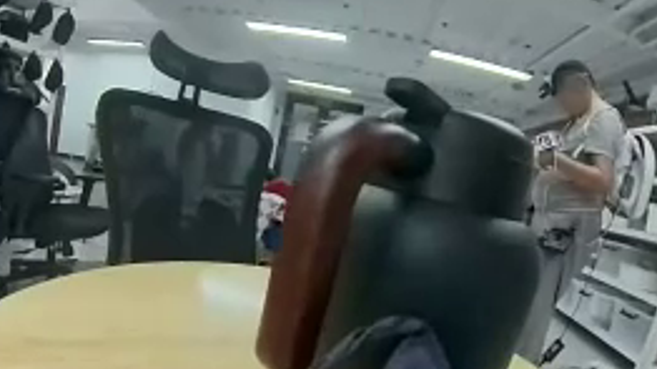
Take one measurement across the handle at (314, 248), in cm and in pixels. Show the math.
Real size ≈ 11.1 cm
Edges: (256, 347), (389, 123)
Apparent size = sqrt((389 - 256)^2 + (347 - 123)^2) = 261 px
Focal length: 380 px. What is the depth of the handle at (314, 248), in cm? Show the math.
Distance from the camera = focal length * real size / apparent size = 380 * 11.1 / 261 = 16.2 cm
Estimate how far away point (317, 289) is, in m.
0.149
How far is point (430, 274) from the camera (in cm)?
17.0
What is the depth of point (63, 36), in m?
2.476
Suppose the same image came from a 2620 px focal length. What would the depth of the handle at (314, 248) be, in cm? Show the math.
Distance from the camera = focal length * real size / apparent size = 2620 * 11.1 / 261 = 111.4 cm
